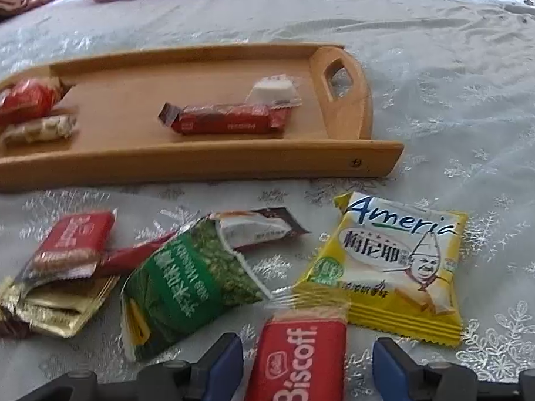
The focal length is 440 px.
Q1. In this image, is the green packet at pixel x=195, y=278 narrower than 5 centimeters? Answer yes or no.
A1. yes

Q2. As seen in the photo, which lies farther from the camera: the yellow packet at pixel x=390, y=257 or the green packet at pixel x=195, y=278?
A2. yellow packet

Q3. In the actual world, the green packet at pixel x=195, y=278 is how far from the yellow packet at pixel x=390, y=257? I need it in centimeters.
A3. 9.1

